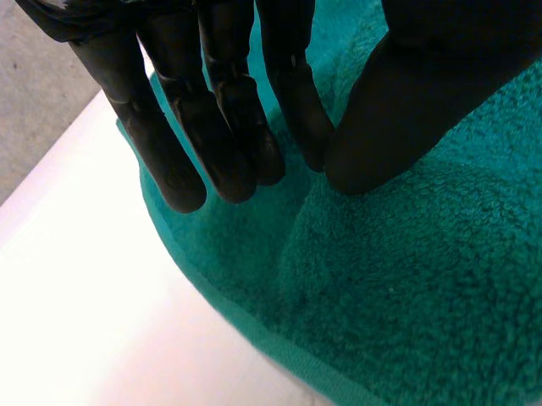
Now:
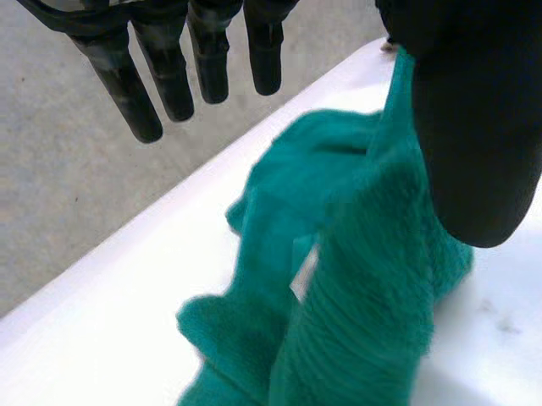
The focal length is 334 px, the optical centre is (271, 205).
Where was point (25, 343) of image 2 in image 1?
[24, 241]
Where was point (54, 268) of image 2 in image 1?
[19, 166]
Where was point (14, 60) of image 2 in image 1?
out of view
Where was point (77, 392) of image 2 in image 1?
[140, 247]
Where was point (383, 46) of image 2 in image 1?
out of view
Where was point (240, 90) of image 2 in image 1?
out of view
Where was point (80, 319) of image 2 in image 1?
[91, 189]
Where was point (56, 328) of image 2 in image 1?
[60, 211]
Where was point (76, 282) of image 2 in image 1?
[59, 167]
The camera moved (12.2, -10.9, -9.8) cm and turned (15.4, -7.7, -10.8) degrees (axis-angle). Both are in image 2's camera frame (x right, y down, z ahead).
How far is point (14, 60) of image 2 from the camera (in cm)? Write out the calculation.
Same point in image 1: out of view, so can't triangulate
Estimated depth ~ 57.2 cm
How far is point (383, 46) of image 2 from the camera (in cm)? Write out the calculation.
Same point in image 1: out of view, so can't triangulate
Estimated depth ~ 70.7 cm
